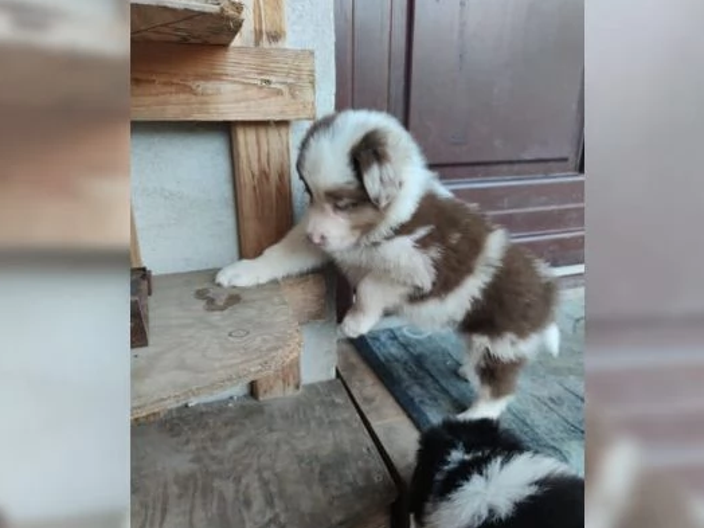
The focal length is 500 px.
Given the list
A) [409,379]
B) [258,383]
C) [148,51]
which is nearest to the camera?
[148,51]

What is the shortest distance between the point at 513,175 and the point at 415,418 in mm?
461

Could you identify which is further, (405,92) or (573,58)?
(405,92)

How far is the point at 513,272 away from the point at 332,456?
0.35 metres

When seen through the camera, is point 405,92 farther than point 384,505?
Yes

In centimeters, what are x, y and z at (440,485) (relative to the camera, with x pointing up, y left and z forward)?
(-22, -9, 49)

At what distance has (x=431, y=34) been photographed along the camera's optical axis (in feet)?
2.58

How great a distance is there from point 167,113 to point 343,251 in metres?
0.28

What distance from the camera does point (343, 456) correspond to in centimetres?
56

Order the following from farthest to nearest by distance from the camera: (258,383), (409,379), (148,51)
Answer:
1. (409,379)
2. (258,383)
3. (148,51)

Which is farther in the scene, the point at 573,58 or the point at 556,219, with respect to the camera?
the point at 556,219

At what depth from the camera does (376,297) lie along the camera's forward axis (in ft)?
2.25

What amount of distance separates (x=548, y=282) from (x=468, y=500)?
35 cm

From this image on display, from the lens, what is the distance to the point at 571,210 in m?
0.72

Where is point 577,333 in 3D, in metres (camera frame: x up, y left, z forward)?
(-0.08, -0.25, 0.55)

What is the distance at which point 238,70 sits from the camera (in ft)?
1.75

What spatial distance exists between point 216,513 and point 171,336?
15 centimetres

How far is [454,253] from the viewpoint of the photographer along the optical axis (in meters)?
0.67

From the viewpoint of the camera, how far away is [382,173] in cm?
61

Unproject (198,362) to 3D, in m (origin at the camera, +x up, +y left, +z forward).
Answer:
(-0.08, 0.12, 0.40)

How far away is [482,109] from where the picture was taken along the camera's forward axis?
0.82 metres

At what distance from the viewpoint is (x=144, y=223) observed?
1.45 ft

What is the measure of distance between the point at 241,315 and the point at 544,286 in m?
0.43
